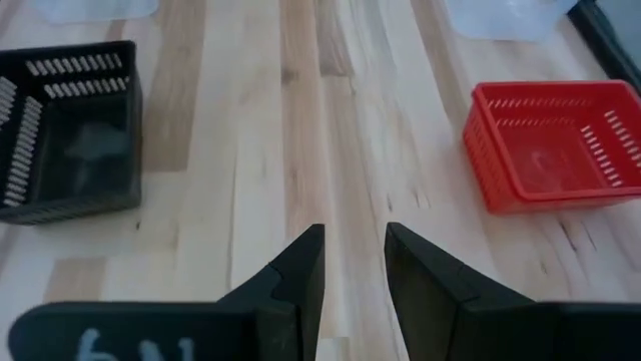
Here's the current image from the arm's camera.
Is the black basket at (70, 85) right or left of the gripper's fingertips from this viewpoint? Left
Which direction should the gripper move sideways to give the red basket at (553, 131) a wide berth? Left
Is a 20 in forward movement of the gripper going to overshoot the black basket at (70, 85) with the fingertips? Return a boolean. True
